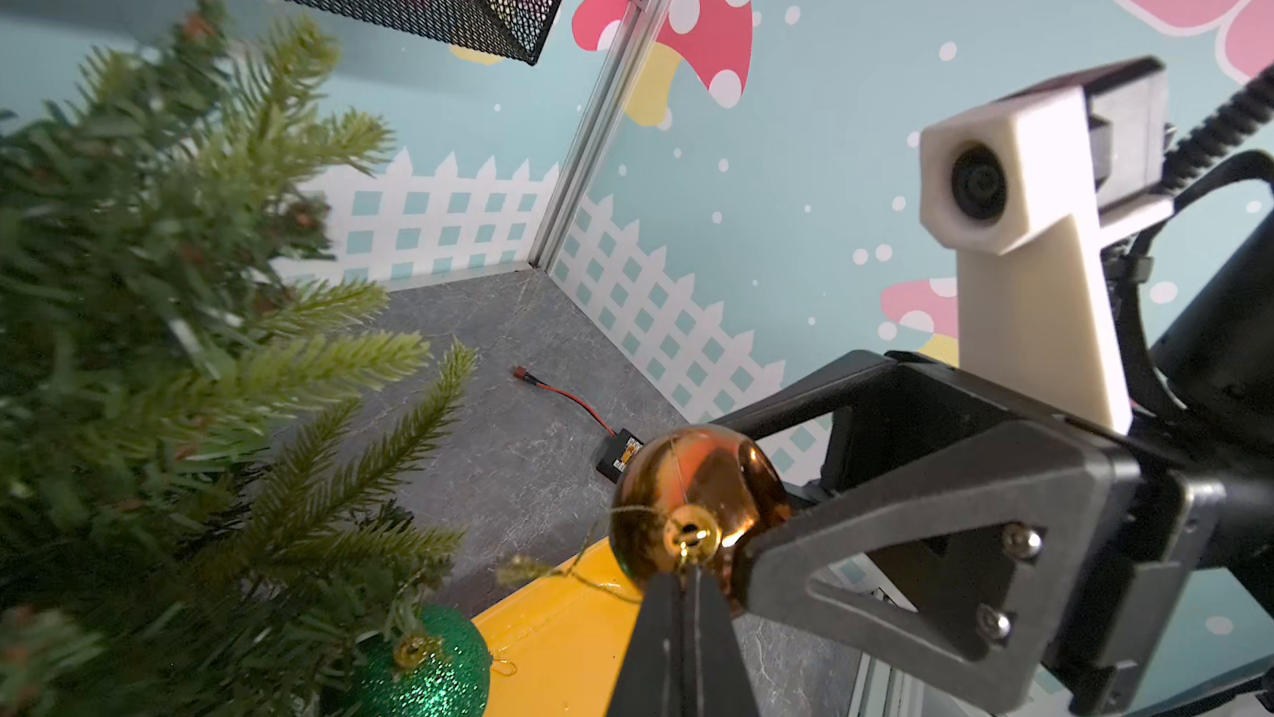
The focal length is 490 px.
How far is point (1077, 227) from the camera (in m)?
0.12
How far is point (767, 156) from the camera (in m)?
0.64
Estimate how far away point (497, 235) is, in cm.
75.1
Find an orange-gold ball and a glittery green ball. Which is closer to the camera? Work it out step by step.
Orange-gold ball: at (697, 499), depth ≈ 11.4 cm
Glittery green ball: at (430, 700), depth ≈ 16.8 cm
Depths: 11.4 < 16.8
Answer: orange-gold ball
